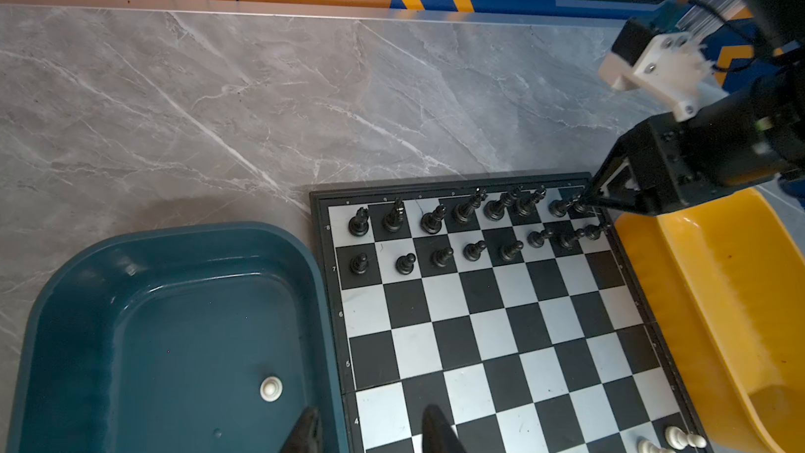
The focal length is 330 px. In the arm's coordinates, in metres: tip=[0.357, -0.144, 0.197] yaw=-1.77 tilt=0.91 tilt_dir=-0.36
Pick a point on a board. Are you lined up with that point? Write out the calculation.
Board: pixel (527, 343)
Spot straight below the gripper: (328, 412)
Offset right in the image ≈ 0.174 m
Offset up in the image ≈ 0.046 m
Image right, in the arm's axes = (cos(yaw), sin(yaw)) = (cos(-1.77), sin(-1.77)) = (-0.198, -0.980)
Image up, in the arm's axes = (-sin(yaw), cos(yaw)) = (0.980, -0.198)
Move = offset right · image right + offset up · image up = 0.174 · (-0.198, -0.980) + 0.046 · (0.980, -0.198) = (0.011, -0.180) m
New position = tip + move = (0.357, -0.144) + (0.011, -0.180) = (0.368, -0.324) m
Distance to move = √(0.011² + (-0.180)²) = 0.180 m
Lined up (within 0.02 m)? 0.180 ≥ 0.02, so no
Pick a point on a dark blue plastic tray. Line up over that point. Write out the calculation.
Dark blue plastic tray: pixel (171, 316)
Spot straight below the gripper: (328, 412)
Offset right in the image ≈ -0.117 m
Offset up in the image ≈ 0.060 m
Image right, in the arm's axes = (cos(yaw), sin(yaw)) = (cos(-1.77), sin(-1.77)) = (-0.198, -0.980)
Image up, in the arm's axes = (-sin(yaw), cos(yaw)) = (0.980, -0.198)
Move = offset right · image right + offset up · image up = -0.117 · (-0.198, -0.980) + 0.060 · (0.980, -0.198) = (0.082, 0.103) m
New position = tip + move = (0.357, -0.144) + (0.082, 0.103) = (0.439, -0.041) m
Distance to move = √(0.082² + 0.103²) = 0.132 m
Lined up before the move (within 0.02 m)? 0.132 ≥ 0.02, so no
